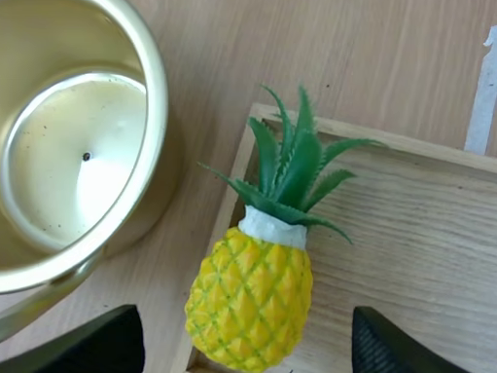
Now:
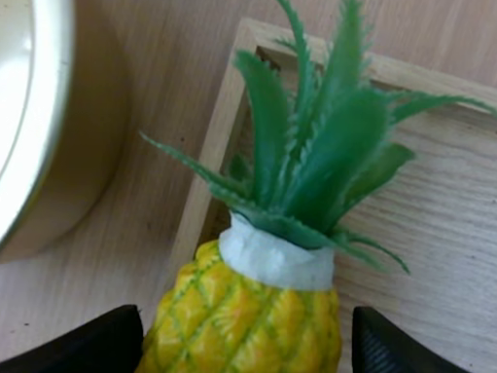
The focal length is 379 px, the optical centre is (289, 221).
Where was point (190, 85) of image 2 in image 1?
[221, 144]
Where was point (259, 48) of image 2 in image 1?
[263, 119]
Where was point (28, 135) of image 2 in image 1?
[144, 163]
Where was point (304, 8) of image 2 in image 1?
[293, 95]
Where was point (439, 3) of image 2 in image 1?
[376, 89]
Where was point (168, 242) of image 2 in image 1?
[205, 244]
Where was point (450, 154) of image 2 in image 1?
[387, 178]
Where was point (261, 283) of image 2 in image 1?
[261, 240]
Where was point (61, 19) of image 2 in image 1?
[163, 108]
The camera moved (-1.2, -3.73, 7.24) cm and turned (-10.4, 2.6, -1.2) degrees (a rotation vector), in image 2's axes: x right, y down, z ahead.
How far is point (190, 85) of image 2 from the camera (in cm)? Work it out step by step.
In image 1: (221, 144)
Lens distortion: small
With the camera's turn undone = (221, 144) rotated by (10.4, -2.6, 1.2) degrees = (201, 66)
Disparity in y = 66 − 85 = -19 px
Pixels from centre = 66 − 221 = -155 px
Depth = (focal length × move down − pixels from centre × move ahead) / disparity = (379 × (-3.73) − (-155) × 7.24) / (-19) = (-1413.67 − (-1122.2)) / (-19) = -291.47 / (-19) = 15.3 cm
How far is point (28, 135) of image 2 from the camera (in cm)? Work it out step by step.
In image 1: (144, 163)
Lens distortion: small
With the camera's turn undone = (144, 163) rotated by (10.4, -2.6, 1.2) degrees = (119, 84)
Disparity in x = 119 − 28 = 91 px
Pixels from centre = 119 − 289 = -170 px
Depth = (focal length × move right − pixels from centre × move ahead) / disparity = (379 × (-1.2) − (-170) × 7.24) / 91 = (-454.8 − (-1230.8)) / 91 = 776 / 91 = 8.5 cm
